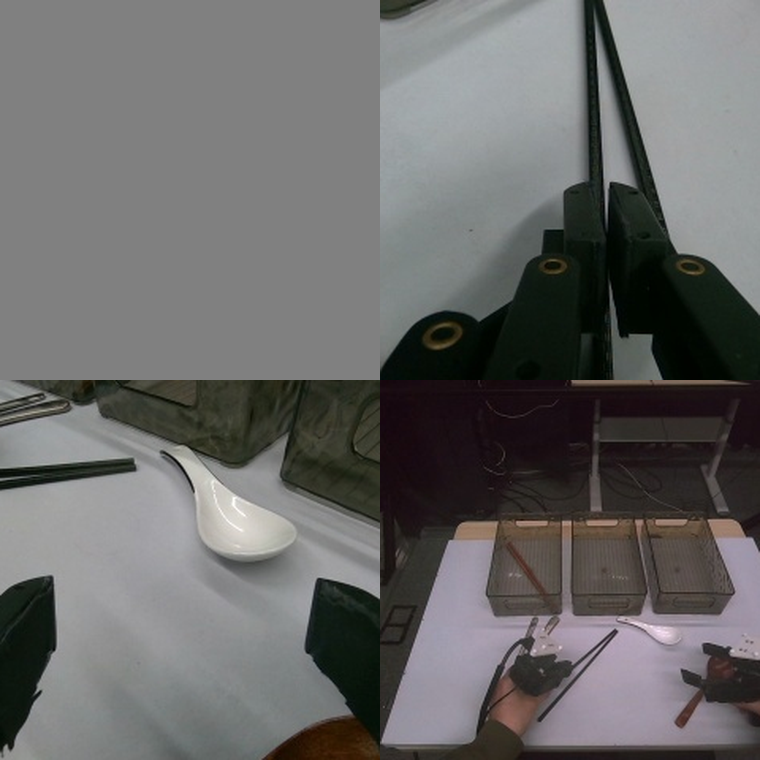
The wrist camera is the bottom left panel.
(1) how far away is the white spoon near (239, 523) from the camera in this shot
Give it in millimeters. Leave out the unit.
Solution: 180
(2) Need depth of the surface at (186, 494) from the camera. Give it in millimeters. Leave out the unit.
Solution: 214
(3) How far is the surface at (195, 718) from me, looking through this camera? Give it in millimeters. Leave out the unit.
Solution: 126
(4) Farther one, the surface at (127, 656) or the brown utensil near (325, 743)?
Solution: surface at (127, 656)
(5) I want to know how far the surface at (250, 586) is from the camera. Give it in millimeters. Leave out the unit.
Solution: 167
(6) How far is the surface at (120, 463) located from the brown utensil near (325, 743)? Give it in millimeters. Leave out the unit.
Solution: 198
